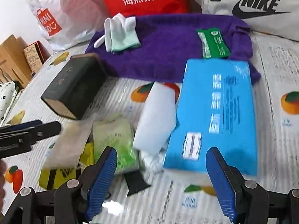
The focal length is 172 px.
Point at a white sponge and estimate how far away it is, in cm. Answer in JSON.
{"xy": [158, 117], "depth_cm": 17.5}
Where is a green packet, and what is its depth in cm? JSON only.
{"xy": [113, 142], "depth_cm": 20.3}
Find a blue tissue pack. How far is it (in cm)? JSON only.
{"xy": [216, 117], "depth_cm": 16.2}
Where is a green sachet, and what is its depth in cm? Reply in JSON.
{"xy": [212, 44], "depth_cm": 32.7}
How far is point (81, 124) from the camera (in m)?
0.273
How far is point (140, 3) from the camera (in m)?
0.406
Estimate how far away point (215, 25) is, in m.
0.363
